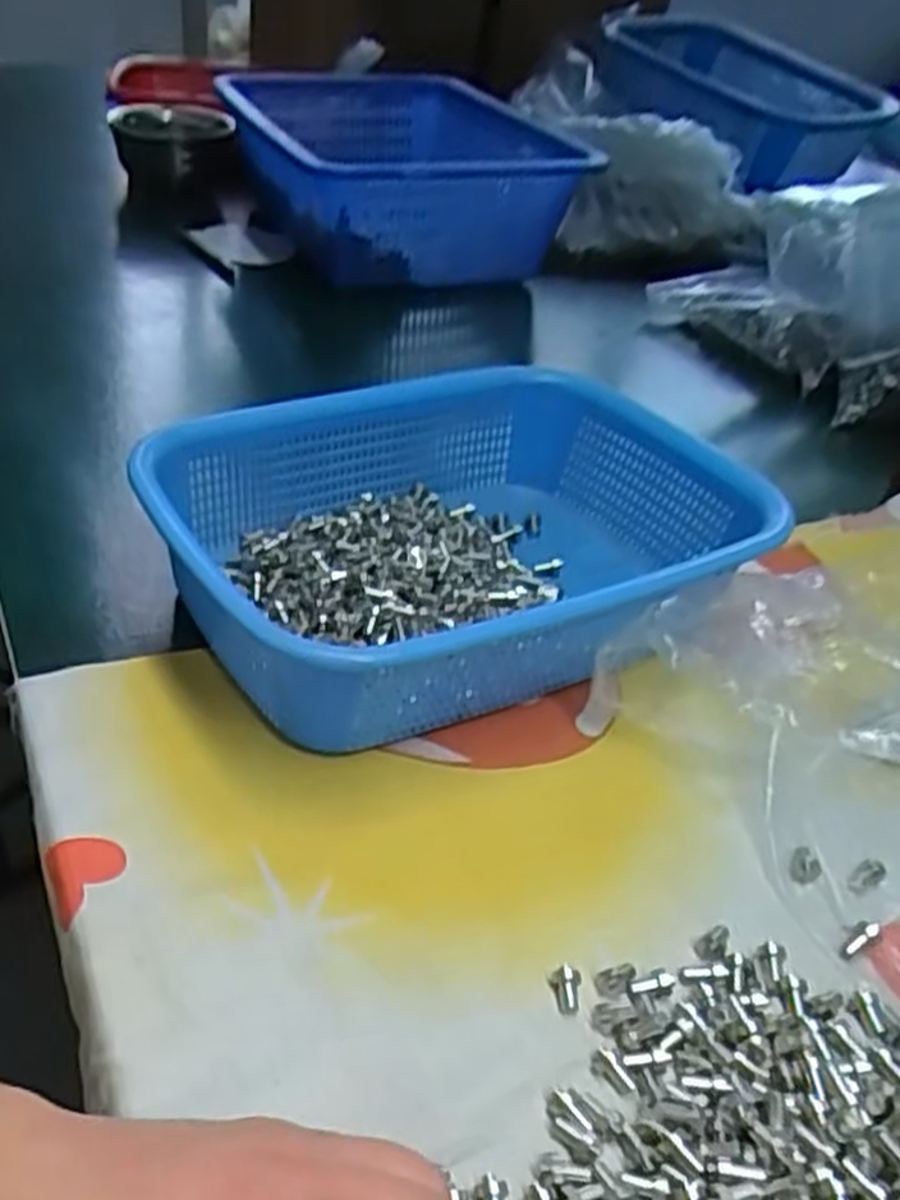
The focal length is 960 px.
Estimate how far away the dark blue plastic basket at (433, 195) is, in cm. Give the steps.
Edges: (245, 165), (604, 165)
True span ≈ 33.3 cm
Apparent span = 604 - 245 = 359 px
Distance = focal length · true span / apparent span = 960 · 33.3 / 359 = 89.0 cm
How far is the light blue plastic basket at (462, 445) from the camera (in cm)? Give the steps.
Edges: (193, 625), (769, 482)
True span ≈ 29.5 cm
Apparent span = √((769 - 193)² + (625 - 482)²) = 593 px
Distance = focal length · true span / apparent span = 960 · 29.5 / 593 = 47.8 cm
